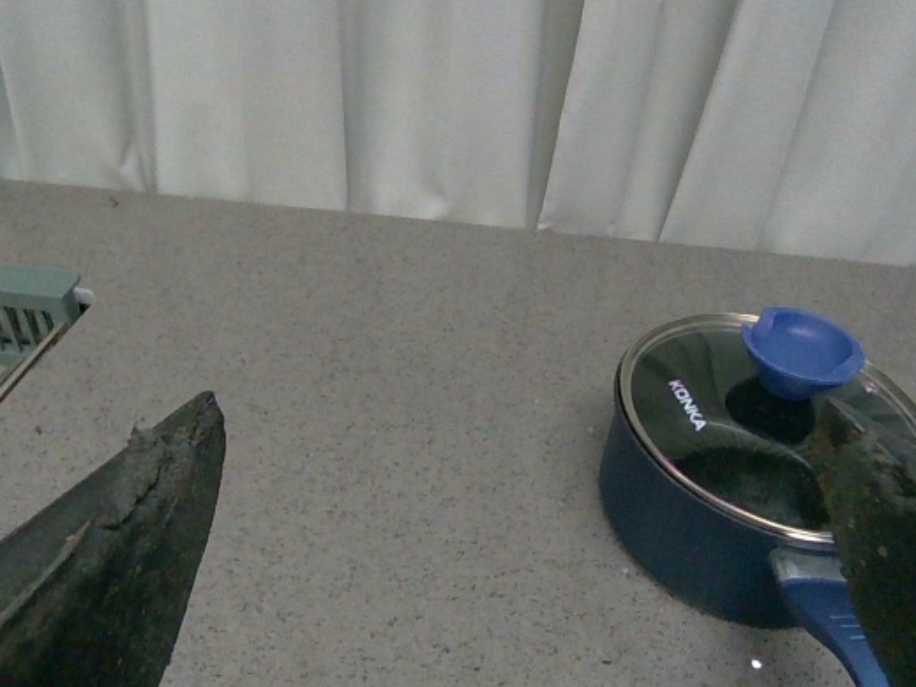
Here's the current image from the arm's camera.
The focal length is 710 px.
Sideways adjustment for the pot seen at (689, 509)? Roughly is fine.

right by 4in

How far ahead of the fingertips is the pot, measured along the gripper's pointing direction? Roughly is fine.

6in

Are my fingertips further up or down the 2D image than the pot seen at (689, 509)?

up

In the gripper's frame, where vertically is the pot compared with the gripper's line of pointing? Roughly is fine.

down by 8in

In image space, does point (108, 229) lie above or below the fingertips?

above

